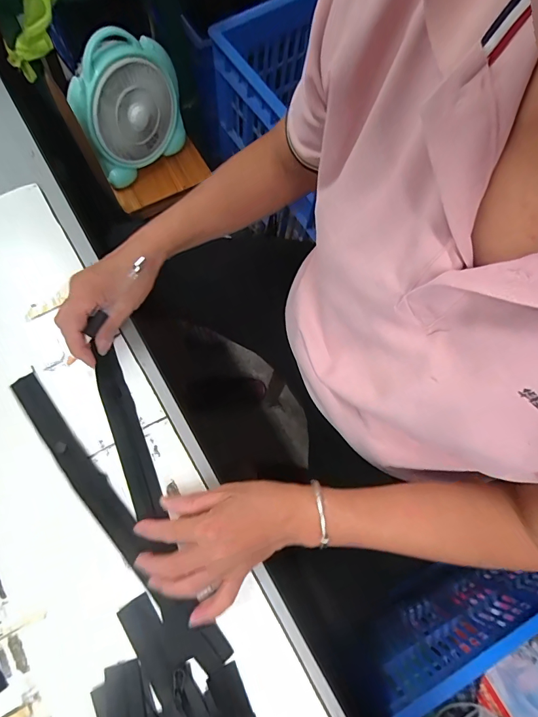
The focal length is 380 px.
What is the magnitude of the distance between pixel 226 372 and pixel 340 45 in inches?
38.35

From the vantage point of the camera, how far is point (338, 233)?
0.31 metres

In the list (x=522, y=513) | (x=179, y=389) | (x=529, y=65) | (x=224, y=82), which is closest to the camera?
(x=529, y=65)

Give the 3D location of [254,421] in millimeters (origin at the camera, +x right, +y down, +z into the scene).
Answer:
(-45, 194, 1133)

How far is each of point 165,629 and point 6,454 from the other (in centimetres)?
24.0

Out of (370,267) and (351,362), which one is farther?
(351,362)

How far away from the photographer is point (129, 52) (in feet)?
2.36

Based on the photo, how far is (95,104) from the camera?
730mm

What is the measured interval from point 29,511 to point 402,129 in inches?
17.72

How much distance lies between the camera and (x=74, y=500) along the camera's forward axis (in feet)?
1.21

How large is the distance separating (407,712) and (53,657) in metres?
0.43

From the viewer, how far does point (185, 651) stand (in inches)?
13.09

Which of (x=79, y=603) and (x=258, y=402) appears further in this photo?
(x=258, y=402)

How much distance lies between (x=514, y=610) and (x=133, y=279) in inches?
27.20

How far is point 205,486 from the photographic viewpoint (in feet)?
1.25

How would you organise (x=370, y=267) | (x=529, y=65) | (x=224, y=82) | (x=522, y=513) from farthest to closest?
(x=224, y=82), (x=522, y=513), (x=370, y=267), (x=529, y=65)

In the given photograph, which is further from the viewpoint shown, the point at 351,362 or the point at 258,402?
the point at 258,402

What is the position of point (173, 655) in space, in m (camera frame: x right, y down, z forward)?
(-0.088, 0.275, 0.330)

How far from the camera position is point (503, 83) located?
0.18 m

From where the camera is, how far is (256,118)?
90.5cm

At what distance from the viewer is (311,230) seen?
0.91 metres

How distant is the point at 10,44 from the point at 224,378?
33.80 inches

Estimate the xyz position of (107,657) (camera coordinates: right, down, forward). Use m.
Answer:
(-0.149, 0.275, 0.325)
